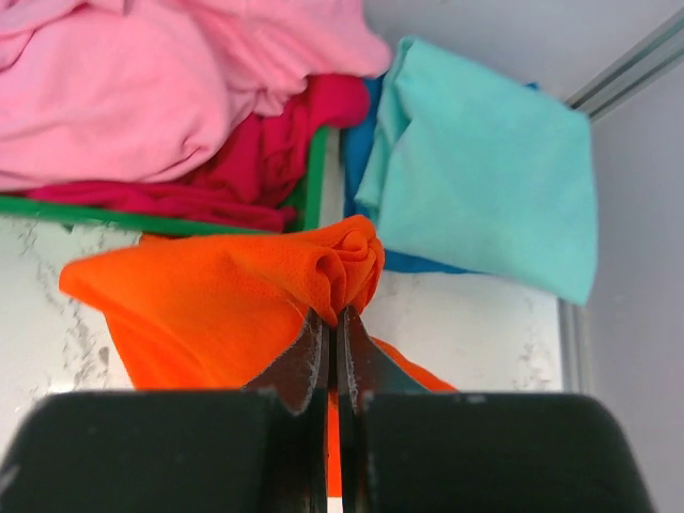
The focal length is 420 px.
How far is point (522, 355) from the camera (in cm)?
39.7
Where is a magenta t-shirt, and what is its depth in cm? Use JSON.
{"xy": [267, 159], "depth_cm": 32.2}
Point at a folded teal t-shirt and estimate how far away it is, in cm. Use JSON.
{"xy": [485, 159], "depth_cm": 36.8}
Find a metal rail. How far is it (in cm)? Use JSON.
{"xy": [632, 64], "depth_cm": 42.8}
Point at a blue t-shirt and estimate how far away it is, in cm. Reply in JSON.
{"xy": [358, 159], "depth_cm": 37.3}
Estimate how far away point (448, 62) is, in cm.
38.1
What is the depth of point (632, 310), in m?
0.413
